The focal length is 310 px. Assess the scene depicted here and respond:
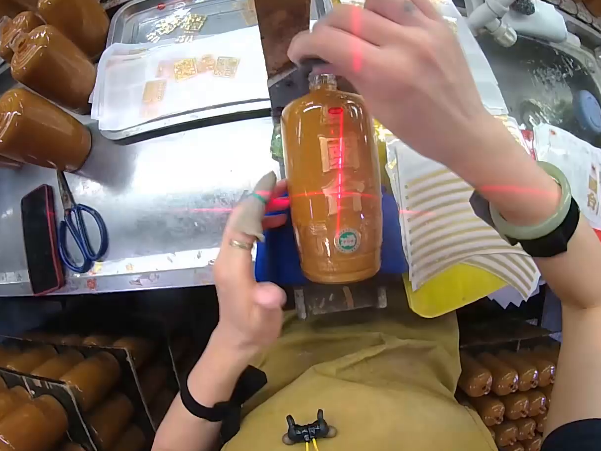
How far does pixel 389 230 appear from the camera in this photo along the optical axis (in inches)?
13.00

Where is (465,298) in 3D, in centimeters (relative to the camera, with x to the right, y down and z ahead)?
(21.6, 9.3, 34.9)

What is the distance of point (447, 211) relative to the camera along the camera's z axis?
13.81 inches

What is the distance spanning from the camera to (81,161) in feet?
1.169

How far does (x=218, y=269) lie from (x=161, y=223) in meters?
0.161

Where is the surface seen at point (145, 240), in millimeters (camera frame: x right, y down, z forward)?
(-201, 17, 361)

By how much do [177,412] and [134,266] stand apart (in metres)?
0.192

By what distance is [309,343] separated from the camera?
1.277 feet

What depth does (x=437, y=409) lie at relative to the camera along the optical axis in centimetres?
20.9

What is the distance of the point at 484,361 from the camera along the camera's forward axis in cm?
70.2

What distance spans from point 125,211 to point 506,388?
3.074ft

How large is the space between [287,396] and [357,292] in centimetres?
14.6

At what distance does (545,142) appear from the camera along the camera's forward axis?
1.171ft

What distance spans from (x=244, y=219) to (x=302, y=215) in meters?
0.050

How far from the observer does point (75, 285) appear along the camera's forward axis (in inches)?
13.95

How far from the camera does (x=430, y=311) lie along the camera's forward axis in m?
0.353

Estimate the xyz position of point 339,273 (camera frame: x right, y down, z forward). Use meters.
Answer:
(0.034, 0.042, 0.261)
